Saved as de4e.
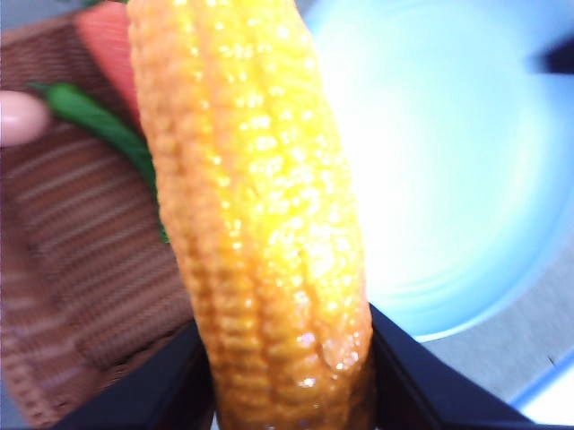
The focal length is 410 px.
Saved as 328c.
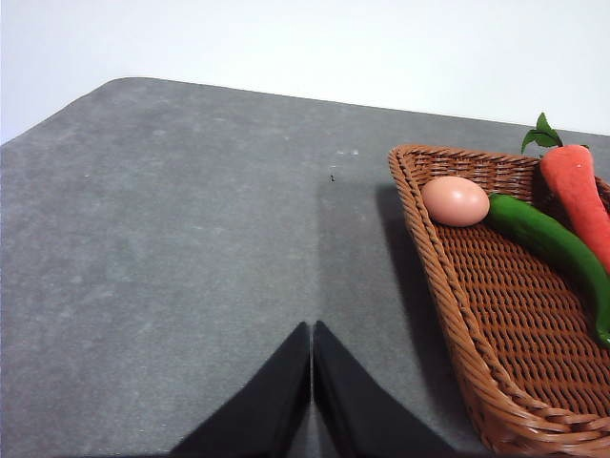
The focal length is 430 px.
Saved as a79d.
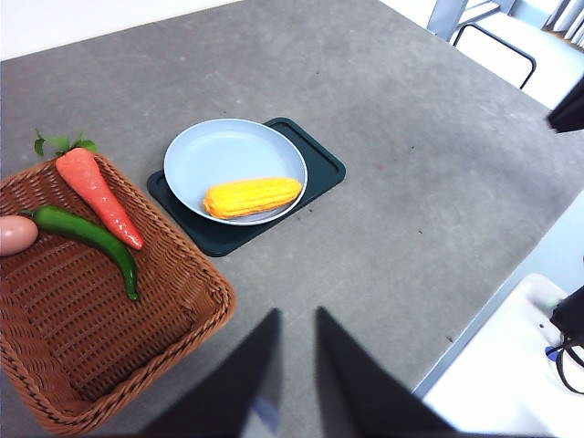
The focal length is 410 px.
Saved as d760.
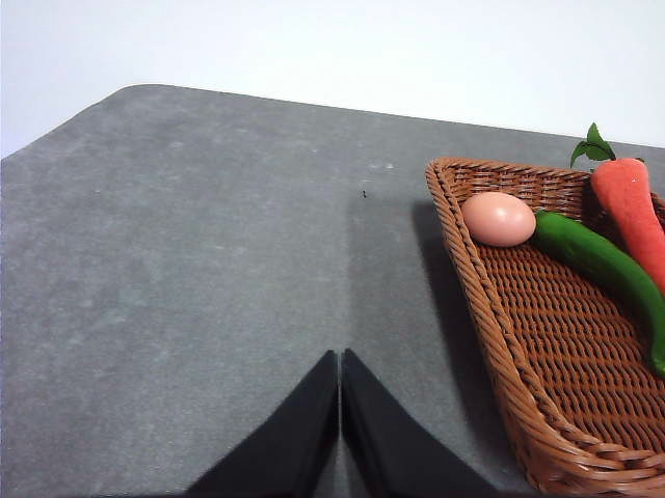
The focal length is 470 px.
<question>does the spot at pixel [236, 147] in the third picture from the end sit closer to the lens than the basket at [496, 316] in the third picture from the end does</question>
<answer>no</answer>
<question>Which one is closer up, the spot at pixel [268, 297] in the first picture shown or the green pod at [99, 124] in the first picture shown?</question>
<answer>Should be the spot at pixel [268, 297] in the first picture shown.</answer>
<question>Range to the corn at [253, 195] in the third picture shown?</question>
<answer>Approximately 54.3 centimetres.</answer>
